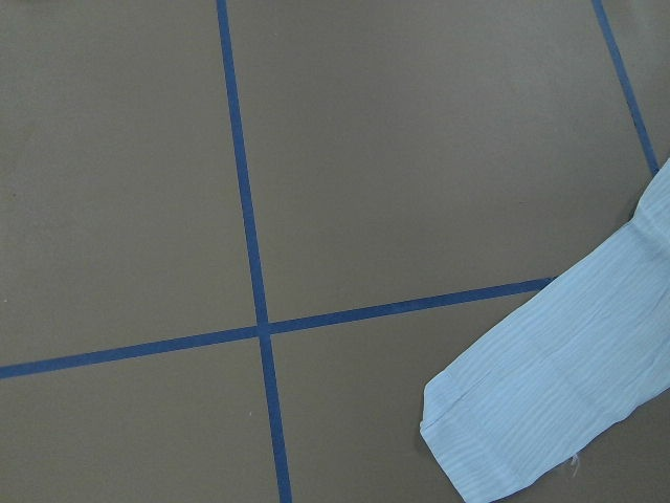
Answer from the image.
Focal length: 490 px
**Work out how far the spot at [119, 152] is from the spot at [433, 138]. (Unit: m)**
Approx. 0.301 m

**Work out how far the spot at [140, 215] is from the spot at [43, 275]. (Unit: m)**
Approx. 0.098 m

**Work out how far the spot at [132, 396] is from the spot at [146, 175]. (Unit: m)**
Approx. 0.199 m

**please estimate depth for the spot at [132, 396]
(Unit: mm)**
Approx. 410 mm

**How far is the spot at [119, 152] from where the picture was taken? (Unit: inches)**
Approx. 18.1 in

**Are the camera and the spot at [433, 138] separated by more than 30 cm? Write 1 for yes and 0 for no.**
1

